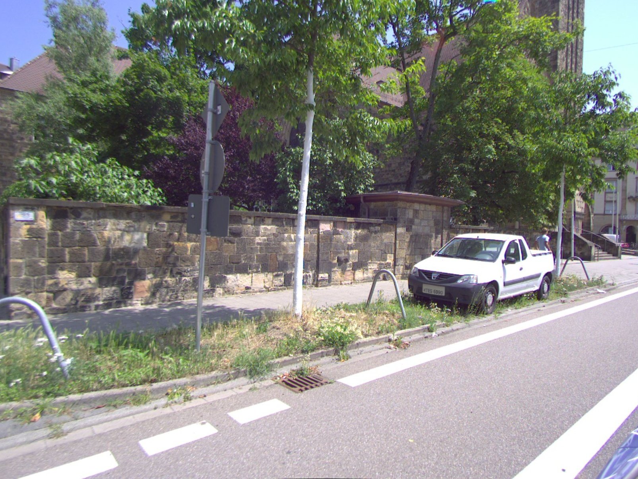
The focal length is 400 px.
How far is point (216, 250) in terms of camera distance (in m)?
8.36

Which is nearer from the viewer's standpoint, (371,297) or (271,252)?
(371,297)

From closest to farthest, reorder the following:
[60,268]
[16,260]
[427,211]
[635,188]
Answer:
1. [16,260]
2. [60,268]
3. [427,211]
4. [635,188]

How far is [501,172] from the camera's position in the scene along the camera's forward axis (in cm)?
1905

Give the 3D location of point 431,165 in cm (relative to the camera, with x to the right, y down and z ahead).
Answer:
(648, -409, 2258)

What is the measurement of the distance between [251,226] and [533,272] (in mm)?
6449

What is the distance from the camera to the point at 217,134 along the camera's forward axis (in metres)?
4.53

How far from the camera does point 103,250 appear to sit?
277 inches

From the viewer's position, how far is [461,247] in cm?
979

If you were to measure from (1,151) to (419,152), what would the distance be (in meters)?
24.9

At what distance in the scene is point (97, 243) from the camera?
6959 mm

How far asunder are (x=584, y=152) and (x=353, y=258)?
23.3 feet

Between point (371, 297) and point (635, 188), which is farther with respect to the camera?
point (635, 188)

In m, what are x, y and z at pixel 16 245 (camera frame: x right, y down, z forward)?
(-4.68, 0.08, 6.22)

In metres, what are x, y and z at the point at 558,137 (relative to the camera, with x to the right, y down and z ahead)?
(6.99, -2.85, 11.40)

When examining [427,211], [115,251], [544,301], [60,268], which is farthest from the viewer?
[427,211]

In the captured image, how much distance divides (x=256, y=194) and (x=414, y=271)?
6652mm

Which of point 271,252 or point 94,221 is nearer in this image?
point 94,221

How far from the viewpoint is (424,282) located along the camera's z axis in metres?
8.05

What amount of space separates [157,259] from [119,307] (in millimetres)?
1067

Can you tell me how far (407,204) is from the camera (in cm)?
1245

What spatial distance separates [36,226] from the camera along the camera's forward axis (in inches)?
251

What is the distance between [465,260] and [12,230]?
313 inches
